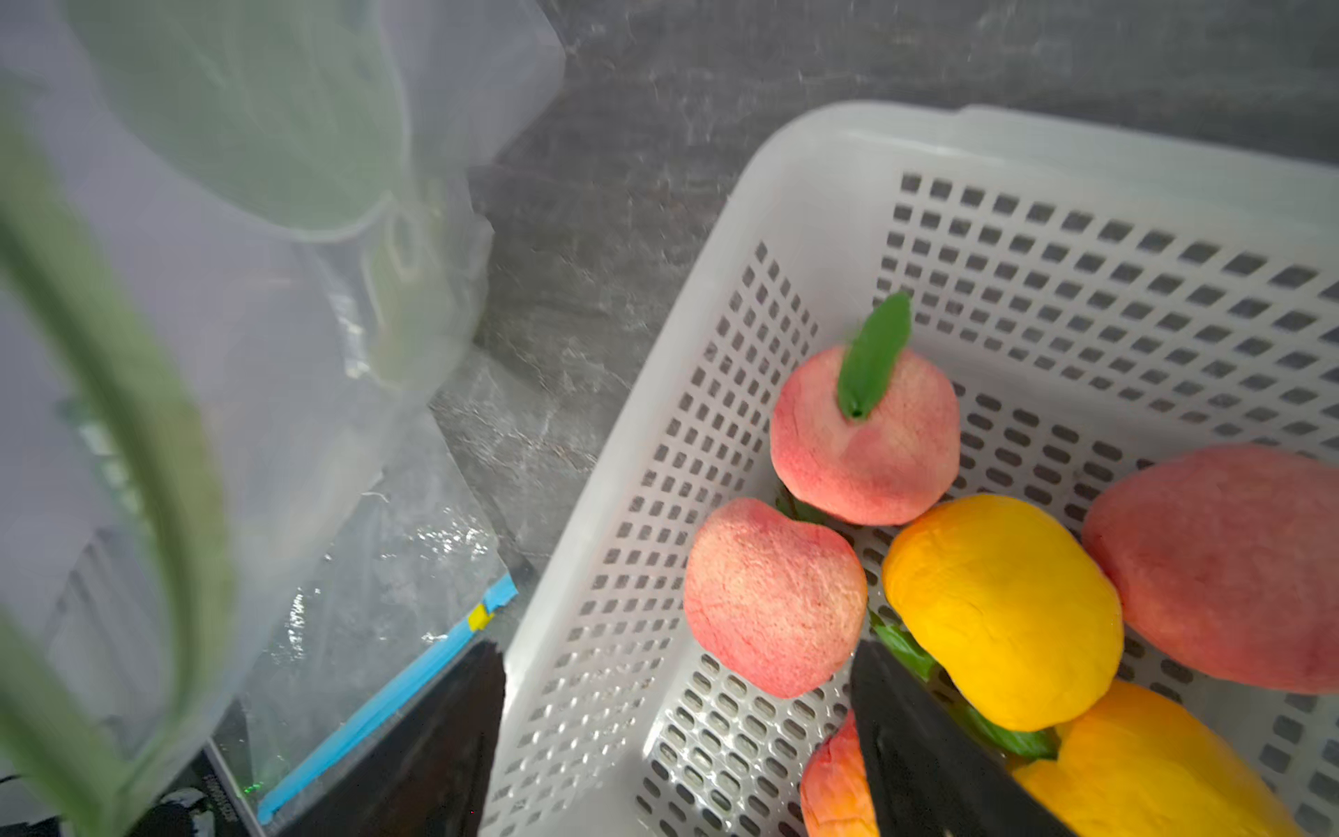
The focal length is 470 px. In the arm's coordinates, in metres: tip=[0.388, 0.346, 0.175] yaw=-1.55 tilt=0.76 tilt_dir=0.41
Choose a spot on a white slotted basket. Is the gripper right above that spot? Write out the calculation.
White slotted basket: pixel (1118, 271)
Where the gripper would land: (754, 608)
Error right in the image ≈ 0.126 m
Error up in the image ≈ 0.107 m
Image right, in the arm's axes = (cos(yaw), sin(yaw)) = (cos(-1.55), sin(-1.55)) = (0.021, -1.000)
Image up, in the arm's axes = (-sin(yaw), cos(yaw)) = (1.000, 0.021)
Move = error right × image right + error up × image up = 0.126 × (0.021, -1.000) + 0.107 × (1.000, 0.021) = (0.110, -0.124) m
New position = tip + move = (0.388, 0.346) + (0.110, -0.124) = (0.498, 0.222) m
Distance to move = √(0.110² + (-0.124)²) = 0.166 m
Lined up (within 0.02 m)? 0.166 ≥ 0.02, so no
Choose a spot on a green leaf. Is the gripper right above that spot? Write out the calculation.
Green leaf: pixel (881, 341)
Where the gripper would land: (754, 608)
Error right in the image ≈ 0.050 m
Error up in the image ≈ 0.092 m
Image right, in the arm's axes = (cos(yaw), sin(yaw)) = (cos(-1.55), sin(-1.55)) = (0.021, -1.000)
Image up, in the arm's axes = (-sin(yaw), cos(yaw)) = (1.000, 0.021)
Move = error right × image right + error up × image up = 0.050 × (0.021, -1.000) + 0.092 × (1.000, 0.021) = (0.093, -0.048) m
New position = tip + move = (0.388, 0.346) + (0.093, -0.048) = (0.481, 0.298) m
Distance to move = √(0.093² + (-0.048)²) = 0.105 m
Lined up (within 0.02 m)? 0.105 ≥ 0.02, so no
